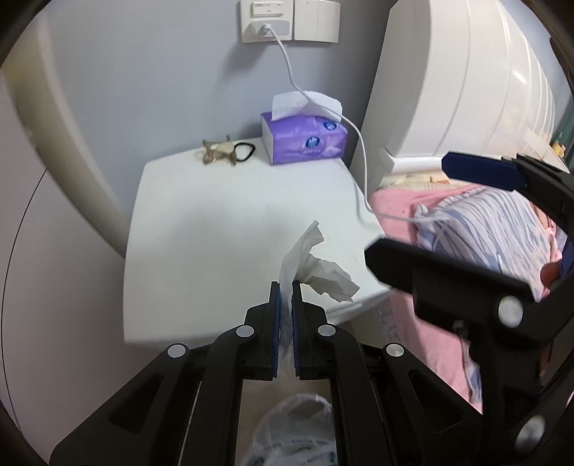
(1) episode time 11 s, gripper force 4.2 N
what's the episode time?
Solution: 11 s
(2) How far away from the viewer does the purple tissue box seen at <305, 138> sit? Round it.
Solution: Approximately 0.33 metres
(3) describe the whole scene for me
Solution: A white-topped table stands against a grey wall, with a tissue pack and a small brownish item with a dark loop at the back. A white cable runs from a wall socket down to the right, where there's a white headboard and pink and striped bedding. Black gripper parts fill the foreground, with a crumpled white tissue at the fingertips and a clear plastic bag below.
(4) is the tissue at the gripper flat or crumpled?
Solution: It's crumpled.
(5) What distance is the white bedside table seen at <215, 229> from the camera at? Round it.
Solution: Approximately 0.30 metres
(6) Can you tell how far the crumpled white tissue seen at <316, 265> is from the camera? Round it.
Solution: Approximately 0.12 metres
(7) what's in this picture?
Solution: A wrist-camera view of black gripper fingers with a crumpled white tissue between them, in front of a white table next to a bed.
